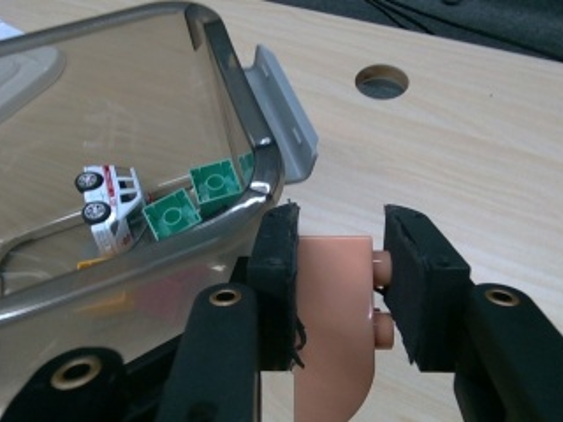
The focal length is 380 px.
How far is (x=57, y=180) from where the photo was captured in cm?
29.7

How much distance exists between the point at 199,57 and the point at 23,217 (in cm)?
19.6

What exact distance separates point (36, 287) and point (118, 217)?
0.125m

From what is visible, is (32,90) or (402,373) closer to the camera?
(402,373)

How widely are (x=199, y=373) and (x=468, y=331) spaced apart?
4.9cm

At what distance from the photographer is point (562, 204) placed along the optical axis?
26.3 cm

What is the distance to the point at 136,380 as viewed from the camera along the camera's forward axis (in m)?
0.064

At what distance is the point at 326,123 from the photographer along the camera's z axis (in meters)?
0.333

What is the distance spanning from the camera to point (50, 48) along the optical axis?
0.223 meters

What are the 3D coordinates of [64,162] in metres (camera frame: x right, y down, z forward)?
(-0.157, -0.035, 0.288)

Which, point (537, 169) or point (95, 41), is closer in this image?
point (95, 41)

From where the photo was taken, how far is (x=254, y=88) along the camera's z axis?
0.711 feet

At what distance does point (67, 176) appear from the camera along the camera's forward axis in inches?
11.73

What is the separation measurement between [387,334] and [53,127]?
0.262m

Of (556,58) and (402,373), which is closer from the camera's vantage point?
(402,373)

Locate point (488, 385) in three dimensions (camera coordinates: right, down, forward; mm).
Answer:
(36, 30, 63)

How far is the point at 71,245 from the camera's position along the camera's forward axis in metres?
0.296

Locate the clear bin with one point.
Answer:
(227,203)
